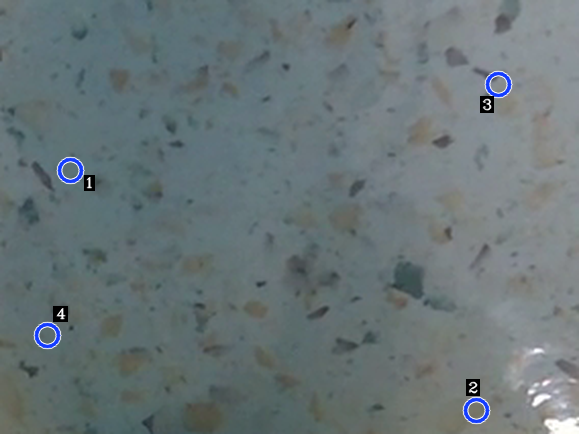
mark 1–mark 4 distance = 2 centimeters.
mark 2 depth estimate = 9 centimeters.
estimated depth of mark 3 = 8 centimeters.
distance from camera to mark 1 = 8 centimeters.
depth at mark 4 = 8 centimeters.
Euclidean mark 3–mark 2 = 4 centimeters.
